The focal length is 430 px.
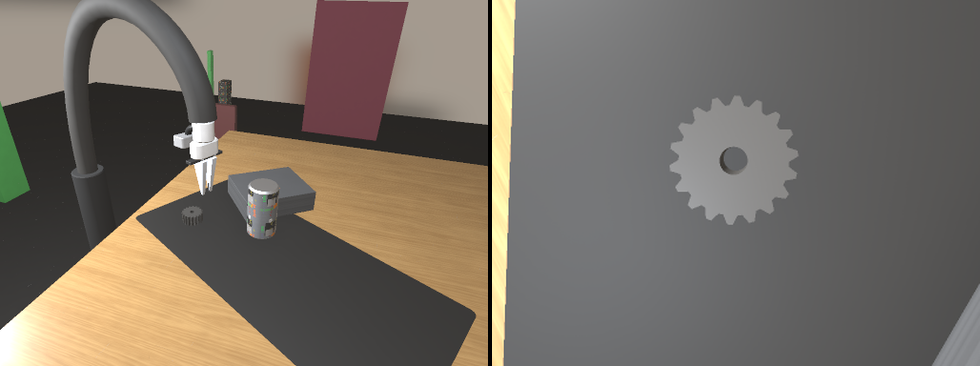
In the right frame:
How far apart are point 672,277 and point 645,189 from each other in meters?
0.041

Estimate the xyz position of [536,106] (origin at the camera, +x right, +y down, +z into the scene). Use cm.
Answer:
(-8.7, -3.3, 18.7)

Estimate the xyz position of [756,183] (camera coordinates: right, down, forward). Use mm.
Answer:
(8, 0, 163)

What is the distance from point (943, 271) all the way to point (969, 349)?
3.2 cm

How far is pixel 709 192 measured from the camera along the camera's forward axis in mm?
164

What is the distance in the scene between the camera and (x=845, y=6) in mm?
178

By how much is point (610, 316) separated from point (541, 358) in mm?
38

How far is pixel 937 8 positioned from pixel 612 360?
0.685ft

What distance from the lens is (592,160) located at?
7.41 inches

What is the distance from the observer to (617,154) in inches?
7.39

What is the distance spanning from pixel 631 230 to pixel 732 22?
0.330 ft

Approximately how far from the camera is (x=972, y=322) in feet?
0.586

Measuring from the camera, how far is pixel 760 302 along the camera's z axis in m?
0.192

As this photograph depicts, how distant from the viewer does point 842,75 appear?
0.593ft

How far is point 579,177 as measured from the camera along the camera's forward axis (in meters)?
0.189

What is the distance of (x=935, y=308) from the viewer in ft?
0.619

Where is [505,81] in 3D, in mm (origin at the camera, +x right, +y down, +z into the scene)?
(-101, -44, 187)

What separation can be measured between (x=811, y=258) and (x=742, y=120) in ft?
0.230
